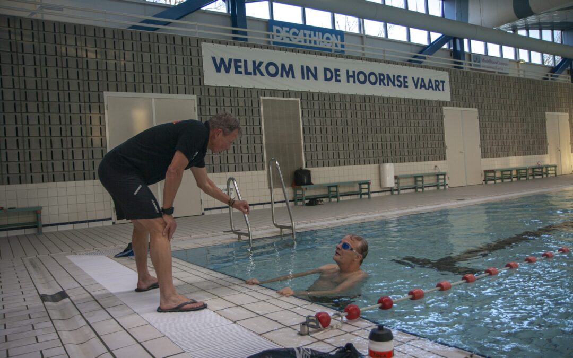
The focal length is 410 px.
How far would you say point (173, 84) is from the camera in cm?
898

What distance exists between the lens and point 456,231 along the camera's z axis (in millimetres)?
5371

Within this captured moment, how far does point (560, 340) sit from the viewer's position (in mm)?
1865

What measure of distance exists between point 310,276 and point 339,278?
386 mm

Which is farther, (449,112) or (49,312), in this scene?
(449,112)

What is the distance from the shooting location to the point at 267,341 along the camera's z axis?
1877mm

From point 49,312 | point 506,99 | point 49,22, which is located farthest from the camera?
point 506,99

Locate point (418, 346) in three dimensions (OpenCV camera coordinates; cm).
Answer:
(57, 72, 178)

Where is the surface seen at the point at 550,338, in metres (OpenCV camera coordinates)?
(1.22, 0.73, 1.91)

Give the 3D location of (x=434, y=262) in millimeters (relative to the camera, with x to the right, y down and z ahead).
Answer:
(1345, 763, 3762)

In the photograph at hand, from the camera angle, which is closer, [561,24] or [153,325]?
[153,325]

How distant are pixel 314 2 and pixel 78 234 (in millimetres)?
7243

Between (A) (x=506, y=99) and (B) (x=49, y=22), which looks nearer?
(B) (x=49, y=22)

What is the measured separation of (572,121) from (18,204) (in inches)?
834

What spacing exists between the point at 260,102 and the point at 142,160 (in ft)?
25.5

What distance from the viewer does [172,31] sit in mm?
11812

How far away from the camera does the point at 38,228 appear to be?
24.0 feet

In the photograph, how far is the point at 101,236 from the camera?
6586 millimetres

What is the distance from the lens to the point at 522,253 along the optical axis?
390 centimetres

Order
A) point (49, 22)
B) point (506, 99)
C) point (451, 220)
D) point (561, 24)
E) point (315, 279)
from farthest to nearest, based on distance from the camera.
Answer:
point (561, 24), point (506, 99), point (49, 22), point (451, 220), point (315, 279)

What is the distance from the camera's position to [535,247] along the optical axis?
13.6 ft

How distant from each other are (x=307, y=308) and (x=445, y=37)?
1607 cm

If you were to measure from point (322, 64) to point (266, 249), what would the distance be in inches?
297
